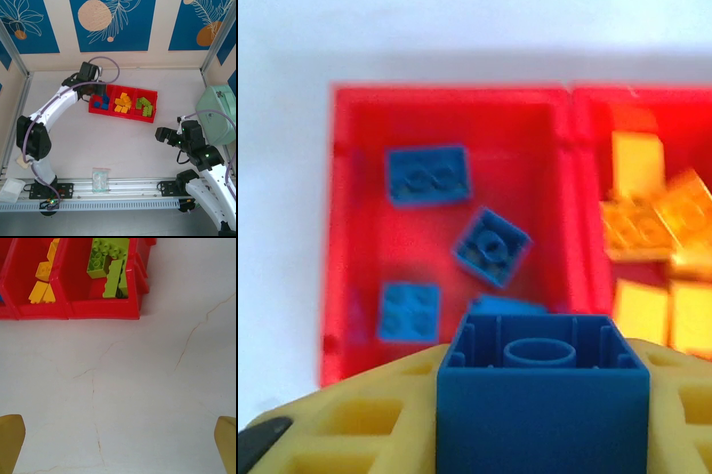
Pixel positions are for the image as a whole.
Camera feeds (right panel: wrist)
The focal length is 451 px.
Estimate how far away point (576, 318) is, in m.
0.095
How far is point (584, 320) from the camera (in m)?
0.095
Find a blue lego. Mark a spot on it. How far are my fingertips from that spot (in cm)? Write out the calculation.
Where the fingertips would meet: at (538, 366), depth ~ 9.4 cm
Blue lego: at (542, 393), depth ~ 6.9 cm
Ahead = object depth - fingertip depth = 6.9 - 9.4 = -2.5 cm
Right of the fingertips ~ 0.0 cm
Down from the fingertips ~ -0.5 cm
Straight-line distance = sqrt(ahead**2 + right**2 + down**2) = sqrt((-2.5)**2 + 0.0**2 + (-0.5)**2) = 2.5 cm
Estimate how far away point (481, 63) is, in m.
0.325
